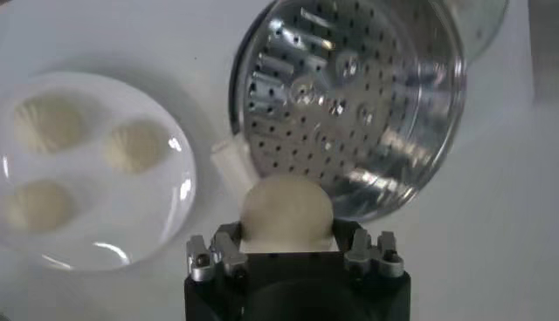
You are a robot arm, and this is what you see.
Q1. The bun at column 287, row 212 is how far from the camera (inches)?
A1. Around 8.9 inches.

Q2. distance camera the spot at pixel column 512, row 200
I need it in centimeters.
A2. Around 80.6 centimeters.

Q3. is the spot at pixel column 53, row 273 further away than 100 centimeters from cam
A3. No.

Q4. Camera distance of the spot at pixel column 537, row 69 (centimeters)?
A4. Around 71.2 centimeters.

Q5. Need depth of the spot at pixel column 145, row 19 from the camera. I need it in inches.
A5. Around 16.9 inches.

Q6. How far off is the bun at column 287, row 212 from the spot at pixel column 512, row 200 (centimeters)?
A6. Around 87.3 centimeters.

